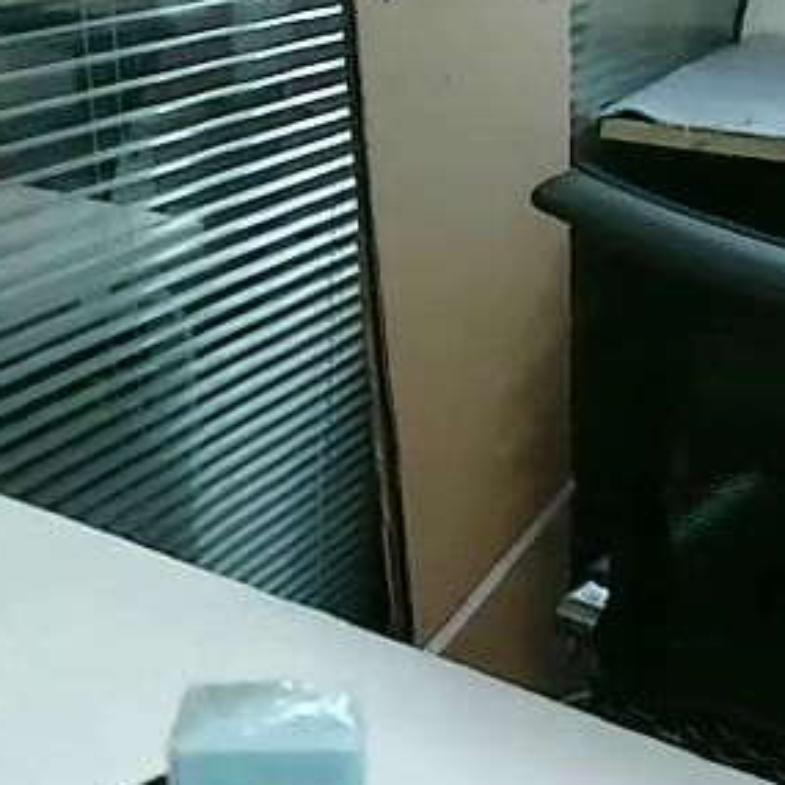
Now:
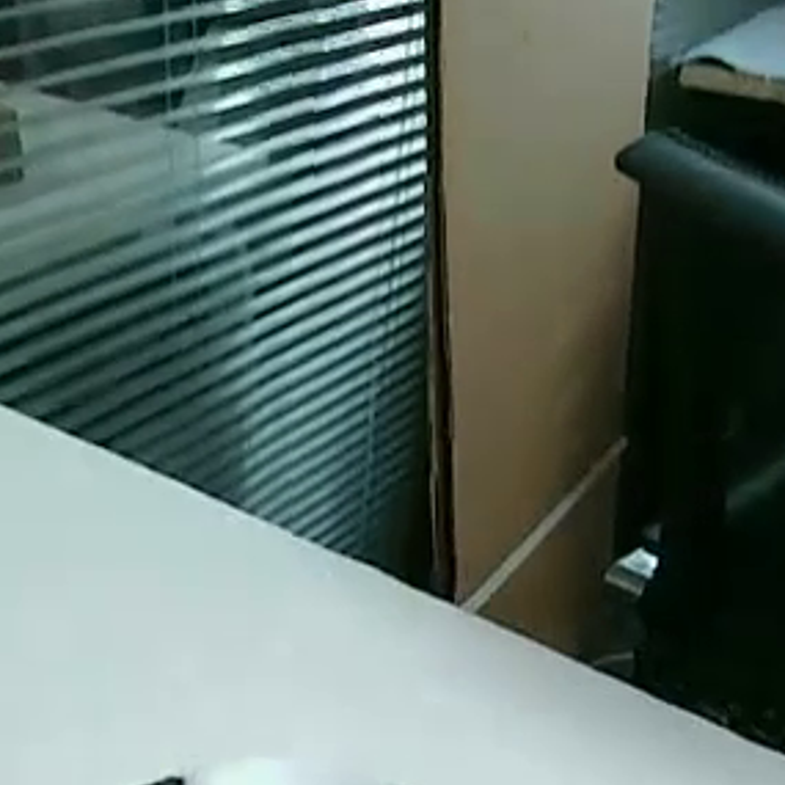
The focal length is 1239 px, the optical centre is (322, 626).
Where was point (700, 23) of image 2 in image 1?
[618, 82]
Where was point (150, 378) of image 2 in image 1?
[95, 445]
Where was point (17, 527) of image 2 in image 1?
out of view
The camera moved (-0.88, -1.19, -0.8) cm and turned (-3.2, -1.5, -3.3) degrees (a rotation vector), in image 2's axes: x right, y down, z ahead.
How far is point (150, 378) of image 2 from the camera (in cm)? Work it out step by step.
Match in image 1: (95, 445)
Lens distortion: small
Without the rotation = (95, 445) rotated by (3.2, 1.5, 3.3) degrees = (139, 363)
Disparity in y = 363 - 378 = -15 px
Pixels from centre = 363 - 626 = -263 px
Depth = (focal length * move down - pixels from centre * move ahead) / disparity = (1239 * (-1.19) - (-263) * (-0.8)) / (-15) = (-1474.41 - 210.4) / (-15) = -1684.81 / (-15) = 112.3 cm
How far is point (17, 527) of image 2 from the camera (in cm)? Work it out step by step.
Match in image 1: out of view, so can't triangulate
Depth: about 65.9 cm
